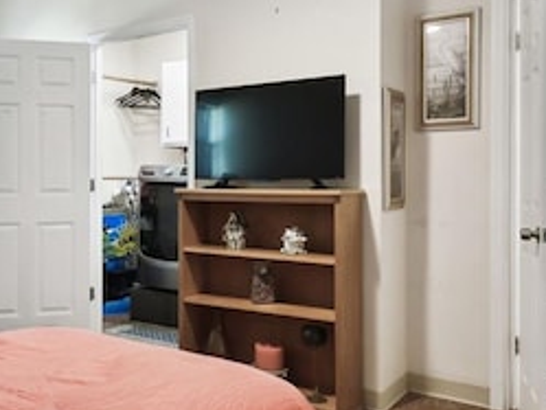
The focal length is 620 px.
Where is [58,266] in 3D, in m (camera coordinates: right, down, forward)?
(-1.43, 0.40, 3.95)

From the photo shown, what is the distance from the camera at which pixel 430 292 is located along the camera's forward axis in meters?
3.45

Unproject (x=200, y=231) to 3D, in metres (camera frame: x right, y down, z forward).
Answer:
(-0.44, 0.15, 3.64)

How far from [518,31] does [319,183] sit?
117 cm

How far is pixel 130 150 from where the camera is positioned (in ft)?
18.6

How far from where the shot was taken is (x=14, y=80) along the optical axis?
378 centimetres

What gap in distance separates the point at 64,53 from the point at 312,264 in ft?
7.06

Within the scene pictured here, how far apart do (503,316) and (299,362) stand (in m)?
1.03

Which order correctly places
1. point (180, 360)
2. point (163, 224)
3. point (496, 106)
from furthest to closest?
point (163, 224) > point (496, 106) > point (180, 360)

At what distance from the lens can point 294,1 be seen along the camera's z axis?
3333 mm

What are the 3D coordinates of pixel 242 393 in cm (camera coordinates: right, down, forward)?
(-8, 42, 144)

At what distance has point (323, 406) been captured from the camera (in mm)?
3153

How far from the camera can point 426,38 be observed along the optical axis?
3.37m

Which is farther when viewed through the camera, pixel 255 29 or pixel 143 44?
pixel 143 44

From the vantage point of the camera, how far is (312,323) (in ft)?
10.9

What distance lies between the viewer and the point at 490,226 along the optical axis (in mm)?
3271

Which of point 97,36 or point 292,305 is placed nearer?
point 292,305

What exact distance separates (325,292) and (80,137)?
6.25 ft

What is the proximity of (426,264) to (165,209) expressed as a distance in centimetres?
220

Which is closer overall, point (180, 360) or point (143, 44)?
point (180, 360)

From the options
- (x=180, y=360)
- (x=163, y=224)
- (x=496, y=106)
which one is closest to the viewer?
(x=180, y=360)

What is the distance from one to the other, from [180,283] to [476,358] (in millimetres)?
1561

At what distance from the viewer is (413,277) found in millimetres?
3504
